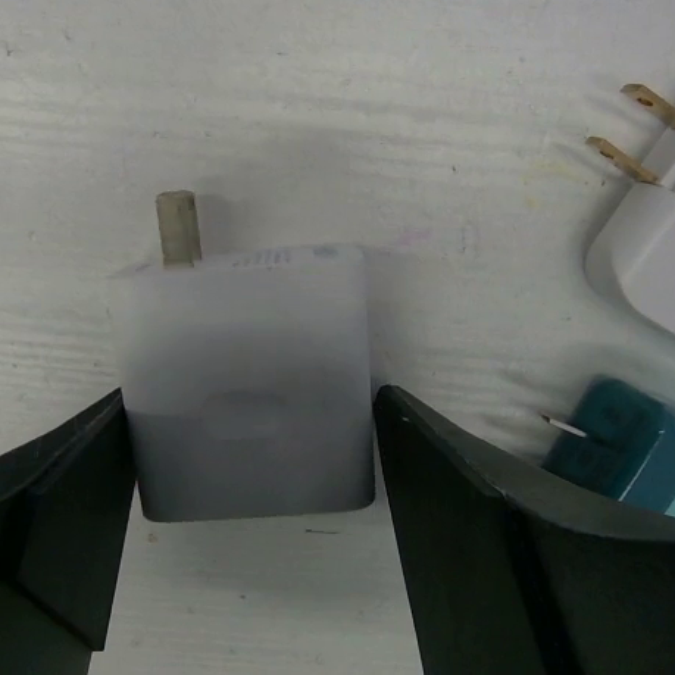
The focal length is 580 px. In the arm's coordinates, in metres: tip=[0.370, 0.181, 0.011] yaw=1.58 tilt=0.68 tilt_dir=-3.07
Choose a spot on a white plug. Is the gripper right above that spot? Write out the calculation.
White plug: pixel (656, 255)
Where the gripper would land: (259, 400)
Offset right in the image ≈ 0.087 m
Offset up in the image ≈ 0.039 m
Image right, in the arm's axes = (cos(yaw), sin(yaw)) = (cos(1.58), sin(1.58)) = (-0.009, 1.000)
Image up, in the arm's axes = (-sin(yaw), cos(yaw)) = (-1.000, -0.009)
Move = offset right × image right + offset up × image up = 0.087 × (-0.009, 1.000) + 0.039 × (-1.000, -0.009) = (-0.040, 0.087) m
New position = tip + move = (0.370, 0.181) + (-0.040, 0.087) = (0.330, 0.268) m
Length of the move = √((-0.040)² + 0.087²) = 0.096 m
Lined up (within 0.02 m)? 0.096 ≥ 0.02, so no
